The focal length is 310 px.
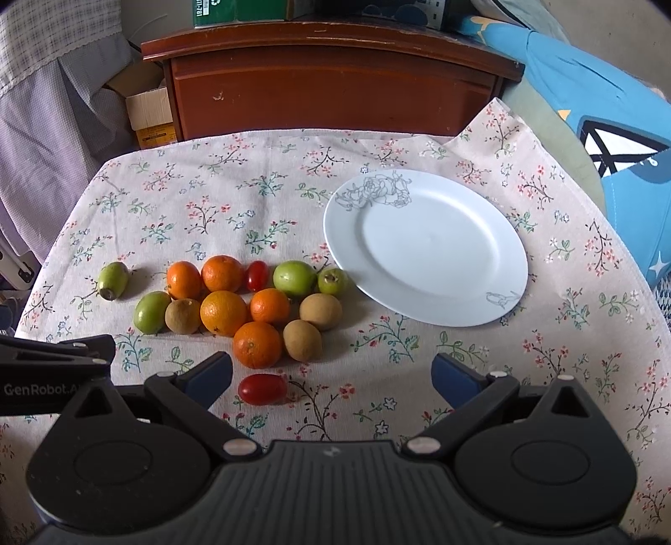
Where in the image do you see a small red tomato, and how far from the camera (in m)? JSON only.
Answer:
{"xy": [262, 389], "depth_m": 0.184}

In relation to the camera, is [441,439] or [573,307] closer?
[441,439]

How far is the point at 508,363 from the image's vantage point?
0.22 metres

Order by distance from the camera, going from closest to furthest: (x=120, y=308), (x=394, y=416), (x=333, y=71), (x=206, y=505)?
(x=206, y=505) → (x=394, y=416) → (x=120, y=308) → (x=333, y=71)

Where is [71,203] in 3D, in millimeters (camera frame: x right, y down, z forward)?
(-509, -155, 440)

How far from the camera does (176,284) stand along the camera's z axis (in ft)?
0.71

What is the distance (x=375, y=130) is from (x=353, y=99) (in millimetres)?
58

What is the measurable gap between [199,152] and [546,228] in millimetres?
443

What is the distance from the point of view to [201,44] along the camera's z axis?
0.26 m

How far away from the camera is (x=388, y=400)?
0.653 feet

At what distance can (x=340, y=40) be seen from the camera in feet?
0.91

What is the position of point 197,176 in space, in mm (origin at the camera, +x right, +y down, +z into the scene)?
(-161, -127, 337)

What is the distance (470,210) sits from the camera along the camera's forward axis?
0.32 meters

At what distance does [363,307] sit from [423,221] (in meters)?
0.13

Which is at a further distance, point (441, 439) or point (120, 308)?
point (120, 308)

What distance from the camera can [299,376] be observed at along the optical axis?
207 mm

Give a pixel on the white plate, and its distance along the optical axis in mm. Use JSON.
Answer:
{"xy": [426, 247], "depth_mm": 284}

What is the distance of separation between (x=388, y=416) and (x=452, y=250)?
0.556ft

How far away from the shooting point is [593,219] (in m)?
0.22
